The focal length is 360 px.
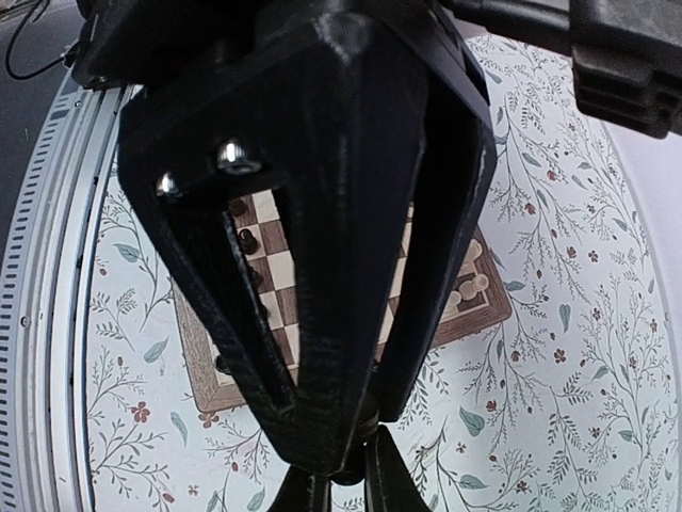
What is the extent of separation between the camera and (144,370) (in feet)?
0.901

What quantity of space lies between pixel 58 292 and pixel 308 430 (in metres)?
0.351

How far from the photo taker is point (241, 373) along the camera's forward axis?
7.0cm

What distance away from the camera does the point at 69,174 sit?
0.324 m

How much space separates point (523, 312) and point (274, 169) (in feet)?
1.188

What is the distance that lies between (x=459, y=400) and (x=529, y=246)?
0.186 m

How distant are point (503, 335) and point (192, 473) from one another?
0.315 metres

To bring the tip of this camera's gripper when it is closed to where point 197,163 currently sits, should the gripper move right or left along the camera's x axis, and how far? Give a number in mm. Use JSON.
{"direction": "left", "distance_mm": 25}

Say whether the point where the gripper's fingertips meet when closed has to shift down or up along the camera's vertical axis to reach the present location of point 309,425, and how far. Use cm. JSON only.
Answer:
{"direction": "up", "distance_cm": 2.0}

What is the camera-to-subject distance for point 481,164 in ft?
0.259

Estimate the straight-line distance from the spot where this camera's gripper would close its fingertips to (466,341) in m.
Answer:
0.259

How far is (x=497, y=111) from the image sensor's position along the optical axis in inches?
17.19

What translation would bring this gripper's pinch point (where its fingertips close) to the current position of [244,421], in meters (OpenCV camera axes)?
(-0.083, 0.088, 0.181)

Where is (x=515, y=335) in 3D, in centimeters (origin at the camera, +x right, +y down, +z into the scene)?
(17.3, 8.2, 33.2)

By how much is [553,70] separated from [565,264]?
371 millimetres

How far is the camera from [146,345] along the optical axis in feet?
0.926

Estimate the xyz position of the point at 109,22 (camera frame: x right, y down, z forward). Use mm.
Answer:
(-42, -42, 47)

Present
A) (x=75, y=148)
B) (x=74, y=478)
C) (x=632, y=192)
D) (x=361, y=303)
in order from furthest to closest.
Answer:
(x=632, y=192) → (x=75, y=148) → (x=74, y=478) → (x=361, y=303)

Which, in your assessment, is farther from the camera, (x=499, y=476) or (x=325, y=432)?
(x=499, y=476)

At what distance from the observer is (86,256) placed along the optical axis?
0.299 metres

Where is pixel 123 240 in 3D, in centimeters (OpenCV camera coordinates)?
(-21.4, -1.3, 31.0)

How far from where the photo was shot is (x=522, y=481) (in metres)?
0.281

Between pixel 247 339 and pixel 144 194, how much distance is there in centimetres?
3.6

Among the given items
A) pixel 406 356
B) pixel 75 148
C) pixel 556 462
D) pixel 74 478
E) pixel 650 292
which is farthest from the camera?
pixel 650 292

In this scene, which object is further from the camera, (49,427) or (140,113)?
(49,427)

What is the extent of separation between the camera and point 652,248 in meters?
0.406

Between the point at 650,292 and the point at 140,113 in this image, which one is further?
the point at 650,292
